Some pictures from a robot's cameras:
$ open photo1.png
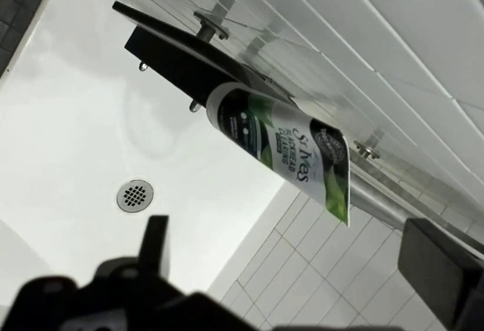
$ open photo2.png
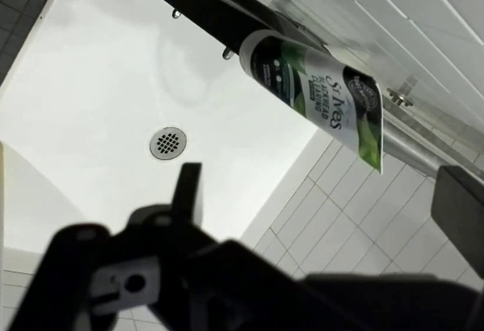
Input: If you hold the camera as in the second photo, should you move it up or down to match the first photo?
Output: up
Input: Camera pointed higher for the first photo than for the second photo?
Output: yes
